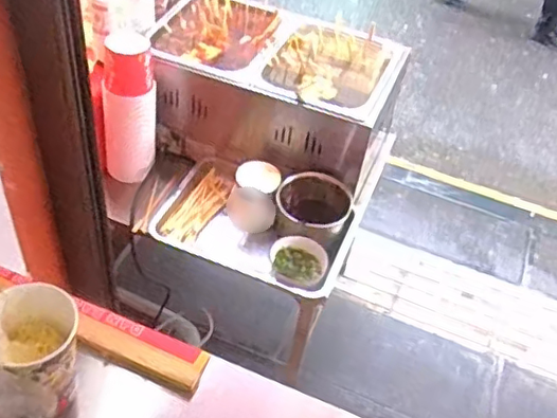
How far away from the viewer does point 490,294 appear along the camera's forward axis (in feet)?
6.238

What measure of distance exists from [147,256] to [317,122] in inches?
24.22

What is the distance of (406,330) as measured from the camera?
1882 millimetres

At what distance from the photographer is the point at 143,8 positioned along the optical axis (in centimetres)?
133.3

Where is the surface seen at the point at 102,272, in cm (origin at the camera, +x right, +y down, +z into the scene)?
(-28.7, 10.3, 102.9)

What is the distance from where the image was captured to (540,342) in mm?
1858

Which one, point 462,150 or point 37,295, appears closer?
point 37,295

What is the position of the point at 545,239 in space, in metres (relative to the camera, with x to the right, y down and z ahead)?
(0.865, 0.100, 2.088)

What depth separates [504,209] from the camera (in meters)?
2.127

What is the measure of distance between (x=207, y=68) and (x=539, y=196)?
67.90 inches

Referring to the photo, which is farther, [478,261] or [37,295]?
[478,261]

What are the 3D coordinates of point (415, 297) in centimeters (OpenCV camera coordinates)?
(41.1, 26.7, 191.8)

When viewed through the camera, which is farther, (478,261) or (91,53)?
(478,261)

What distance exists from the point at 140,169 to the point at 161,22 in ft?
1.052

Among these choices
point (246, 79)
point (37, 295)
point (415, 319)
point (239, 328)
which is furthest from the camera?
point (415, 319)

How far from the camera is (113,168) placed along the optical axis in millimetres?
1333

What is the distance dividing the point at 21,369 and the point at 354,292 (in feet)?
4.804

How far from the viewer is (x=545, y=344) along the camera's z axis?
1855 millimetres

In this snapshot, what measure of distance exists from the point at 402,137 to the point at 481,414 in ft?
3.854

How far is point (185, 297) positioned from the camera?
166.3 centimetres

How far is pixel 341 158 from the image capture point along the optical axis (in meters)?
1.329

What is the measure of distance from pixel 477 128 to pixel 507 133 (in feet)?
0.413

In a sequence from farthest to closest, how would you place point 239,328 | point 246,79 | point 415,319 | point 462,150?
point 462,150
point 415,319
point 239,328
point 246,79
